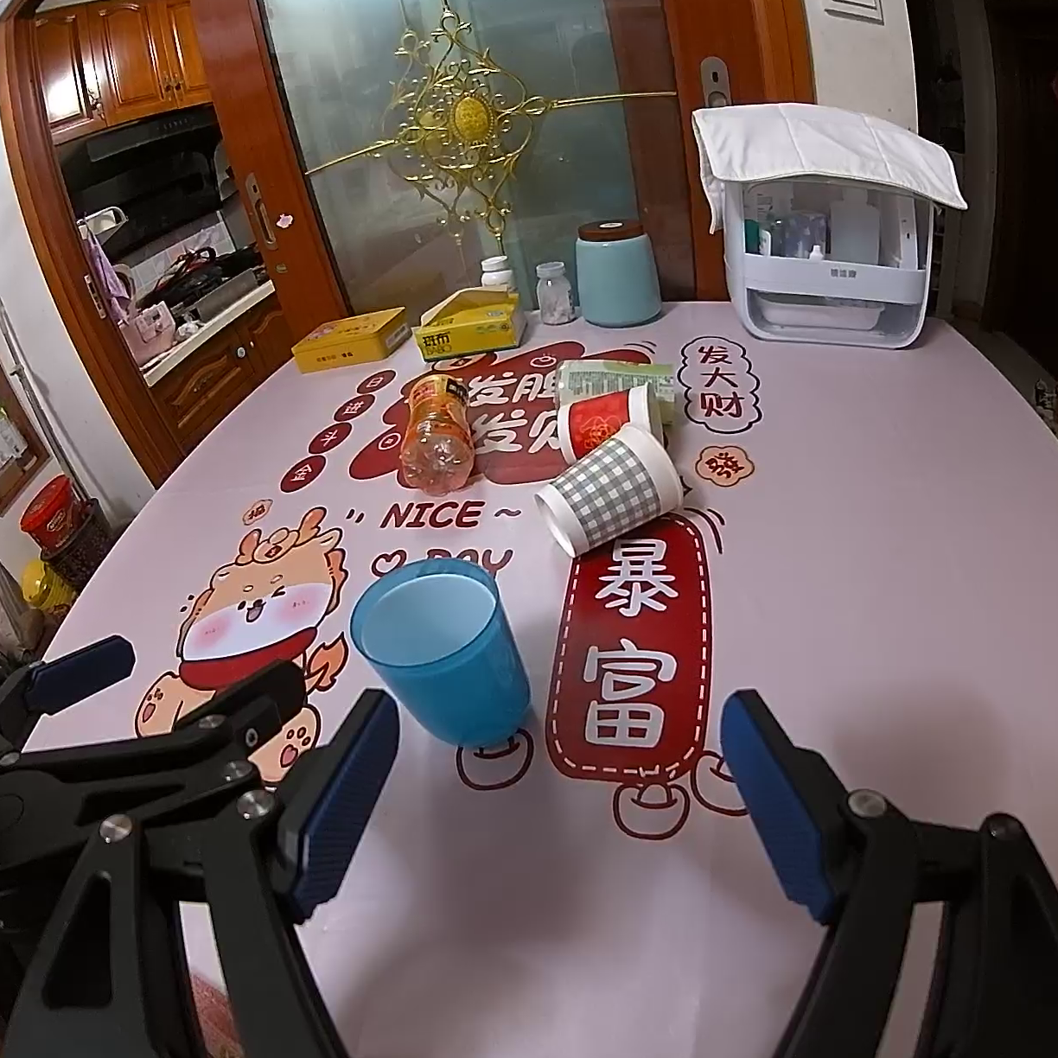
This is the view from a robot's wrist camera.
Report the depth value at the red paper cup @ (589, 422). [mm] About 406 mm
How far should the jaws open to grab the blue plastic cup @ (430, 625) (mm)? About 63 mm
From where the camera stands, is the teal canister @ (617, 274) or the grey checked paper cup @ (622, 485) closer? The grey checked paper cup
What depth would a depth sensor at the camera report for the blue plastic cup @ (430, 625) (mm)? About 231 mm
